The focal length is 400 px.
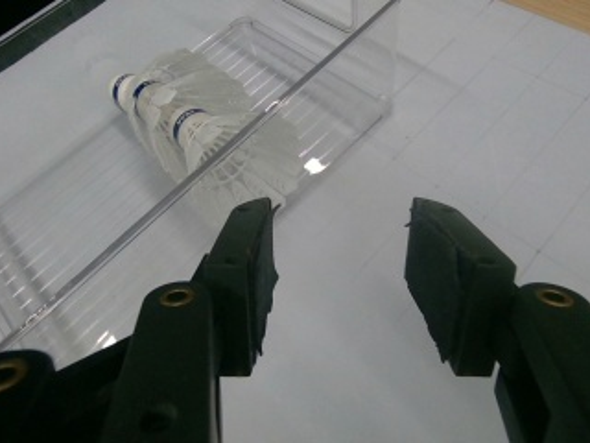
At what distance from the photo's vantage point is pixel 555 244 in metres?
0.192

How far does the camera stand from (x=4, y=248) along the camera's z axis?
24.9 centimetres

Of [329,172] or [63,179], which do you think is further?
[63,179]

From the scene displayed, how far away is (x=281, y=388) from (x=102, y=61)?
28.1 centimetres

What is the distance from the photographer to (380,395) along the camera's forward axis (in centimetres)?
17.6

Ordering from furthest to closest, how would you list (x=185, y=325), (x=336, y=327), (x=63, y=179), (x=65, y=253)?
1. (x=63, y=179)
2. (x=65, y=253)
3. (x=336, y=327)
4. (x=185, y=325)

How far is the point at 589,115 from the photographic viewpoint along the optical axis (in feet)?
0.727

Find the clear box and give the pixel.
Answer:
(58, 250)

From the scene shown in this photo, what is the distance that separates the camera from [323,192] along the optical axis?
22.9 cm

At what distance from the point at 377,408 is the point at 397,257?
2.85 inches

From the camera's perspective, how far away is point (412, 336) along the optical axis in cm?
18.5

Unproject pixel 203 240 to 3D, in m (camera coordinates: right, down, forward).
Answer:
(-0.051, 0.011, 0.227)

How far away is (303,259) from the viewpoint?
0.212 metres

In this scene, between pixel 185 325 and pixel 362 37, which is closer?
pixel 185 325

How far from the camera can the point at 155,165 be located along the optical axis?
10.14 inches

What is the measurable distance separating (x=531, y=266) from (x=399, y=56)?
16.0 cm

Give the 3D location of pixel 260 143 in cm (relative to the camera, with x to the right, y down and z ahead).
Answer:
(-1.7, -4.0, 20.7)

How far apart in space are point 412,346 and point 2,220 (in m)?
0.259
